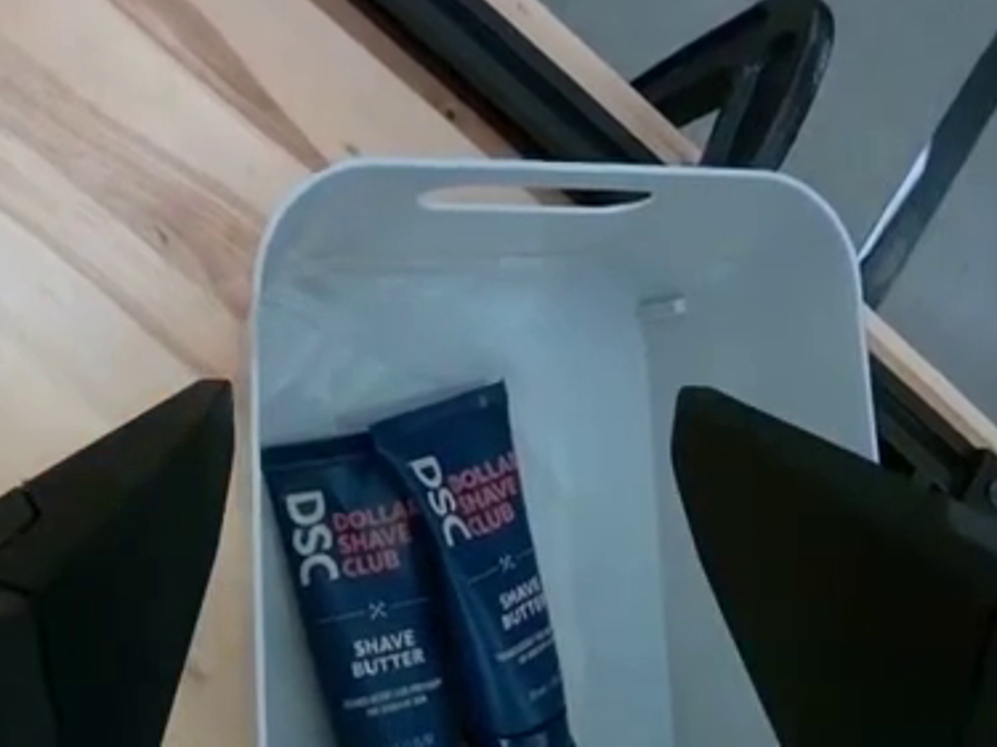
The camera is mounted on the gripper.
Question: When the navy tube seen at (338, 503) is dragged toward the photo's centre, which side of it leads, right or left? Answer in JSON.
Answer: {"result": "right"}

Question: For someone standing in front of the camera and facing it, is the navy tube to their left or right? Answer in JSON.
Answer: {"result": "right"}

